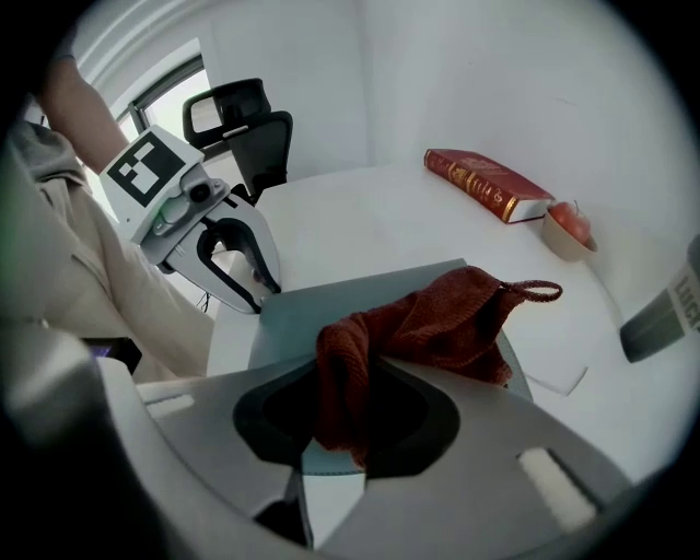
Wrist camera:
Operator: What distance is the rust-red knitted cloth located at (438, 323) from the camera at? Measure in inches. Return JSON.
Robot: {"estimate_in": 3.7}
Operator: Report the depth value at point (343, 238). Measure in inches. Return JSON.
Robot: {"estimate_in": 8.6}
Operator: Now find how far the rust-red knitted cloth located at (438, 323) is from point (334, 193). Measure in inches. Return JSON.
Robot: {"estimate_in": 12.1}
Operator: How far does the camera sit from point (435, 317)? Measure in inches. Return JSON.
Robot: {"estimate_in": 3.8}
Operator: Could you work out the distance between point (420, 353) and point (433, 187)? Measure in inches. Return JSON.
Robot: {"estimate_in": 13.3}
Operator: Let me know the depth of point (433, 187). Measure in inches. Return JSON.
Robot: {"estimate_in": 11.8}
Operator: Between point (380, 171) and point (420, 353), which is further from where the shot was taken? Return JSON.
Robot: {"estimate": "point (380, 171)"}
